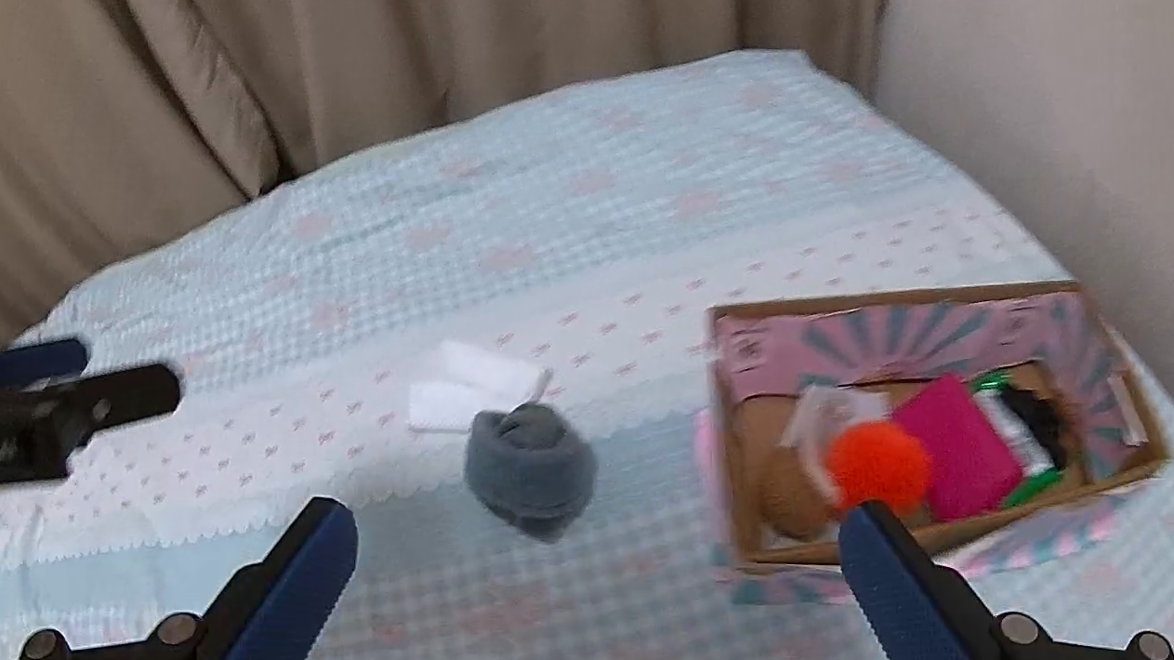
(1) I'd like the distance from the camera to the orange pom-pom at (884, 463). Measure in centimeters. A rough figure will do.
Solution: About 31 centimeters.
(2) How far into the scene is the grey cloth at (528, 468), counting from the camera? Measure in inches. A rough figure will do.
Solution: About 14 inches.
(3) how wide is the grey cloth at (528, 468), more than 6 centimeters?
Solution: Yep.
